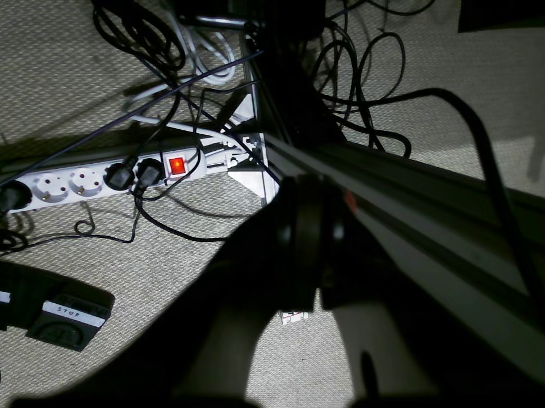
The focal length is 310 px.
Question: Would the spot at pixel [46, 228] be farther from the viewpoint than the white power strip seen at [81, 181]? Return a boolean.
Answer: true

